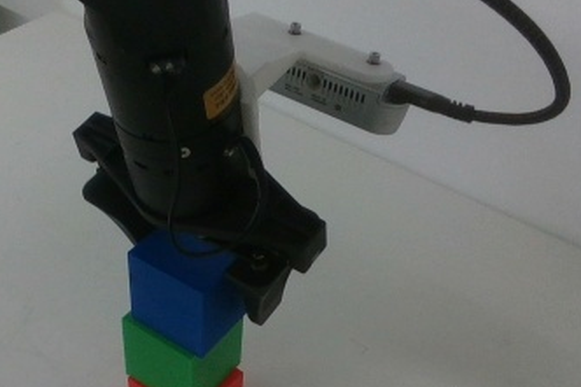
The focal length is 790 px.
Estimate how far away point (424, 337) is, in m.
0.58
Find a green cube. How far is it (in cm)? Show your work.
Position in the image: (184, 377)
Endpoints: (127, 361), (234, 368)
Size in the image = sqrt((234 - 127)^2 + (368 - 361)^2) = 107 px
True size: about 6.3 cm
Distance = focal length * true size / size in the image = 790 * 6.3 / 107 = 46.5 cm
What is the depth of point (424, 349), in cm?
56.8
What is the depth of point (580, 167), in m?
0.61
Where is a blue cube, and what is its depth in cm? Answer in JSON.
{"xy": [184, 298], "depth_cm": 39.7}
